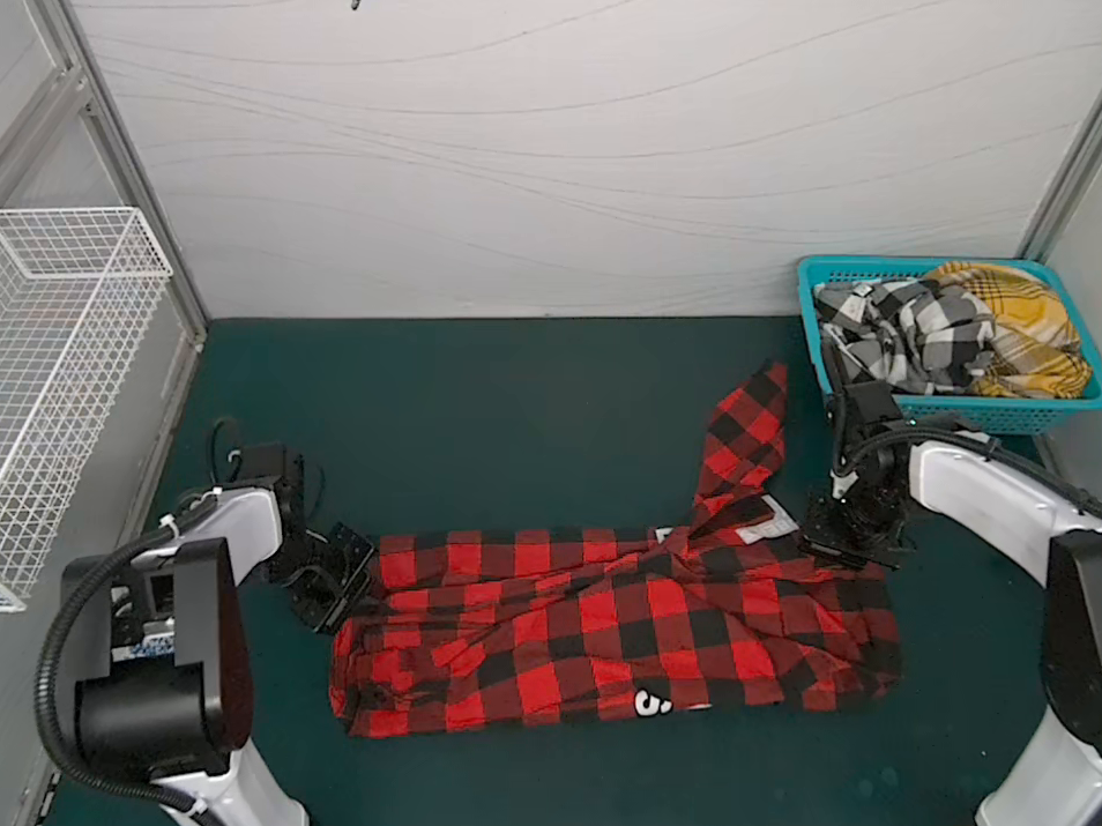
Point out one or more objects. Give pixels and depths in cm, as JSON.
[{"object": "grey black plaid shirt", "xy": [935, 328], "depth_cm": 107.8}, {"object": "teal plastic basket", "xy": [1004, 414], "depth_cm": 105.7}, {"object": "yellow plaid shirt", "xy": [1035, 354], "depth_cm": 106.7}]
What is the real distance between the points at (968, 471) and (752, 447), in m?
0.45
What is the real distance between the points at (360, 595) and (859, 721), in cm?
53.0
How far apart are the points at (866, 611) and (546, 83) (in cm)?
70.0
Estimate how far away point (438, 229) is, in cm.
113.5
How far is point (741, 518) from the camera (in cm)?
100.8
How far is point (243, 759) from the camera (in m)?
0.57
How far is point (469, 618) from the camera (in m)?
0.95
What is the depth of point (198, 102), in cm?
101.4
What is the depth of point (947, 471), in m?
0.65
